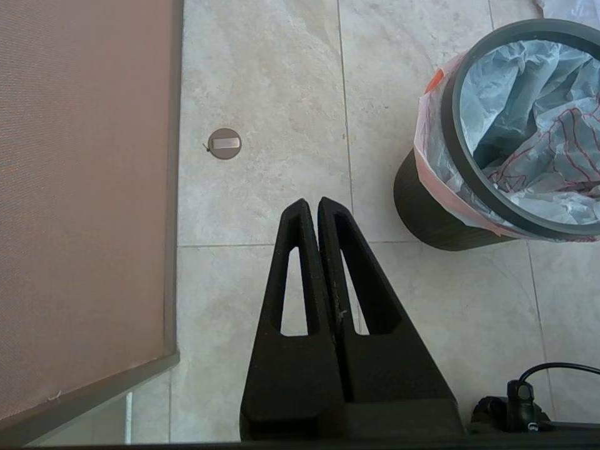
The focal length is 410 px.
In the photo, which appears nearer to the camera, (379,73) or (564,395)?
(564,395)

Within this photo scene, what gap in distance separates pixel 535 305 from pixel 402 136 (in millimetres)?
368

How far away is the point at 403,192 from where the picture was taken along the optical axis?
0.663m

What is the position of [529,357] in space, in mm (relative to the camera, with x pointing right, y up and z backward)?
(375, -219, -678)

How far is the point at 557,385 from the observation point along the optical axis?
2.207 ft

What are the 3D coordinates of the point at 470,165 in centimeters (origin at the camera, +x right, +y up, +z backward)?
(17.6, 6.2, -43.0)

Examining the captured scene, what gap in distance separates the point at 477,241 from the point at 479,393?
251mm

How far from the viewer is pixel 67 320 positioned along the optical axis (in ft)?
1.143

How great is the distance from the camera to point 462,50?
2.633 ft

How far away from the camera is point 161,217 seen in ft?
1.955

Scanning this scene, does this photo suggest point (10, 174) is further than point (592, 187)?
No

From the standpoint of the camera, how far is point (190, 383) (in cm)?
62.2

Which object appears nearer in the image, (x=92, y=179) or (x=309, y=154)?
(x=92, y=179)

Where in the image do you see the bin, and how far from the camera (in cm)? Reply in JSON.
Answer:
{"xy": [424, 212], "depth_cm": 60.6}

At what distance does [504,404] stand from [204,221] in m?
0.532

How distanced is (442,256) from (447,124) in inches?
12.52

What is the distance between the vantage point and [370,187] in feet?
2.351

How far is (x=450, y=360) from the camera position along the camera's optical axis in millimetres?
664
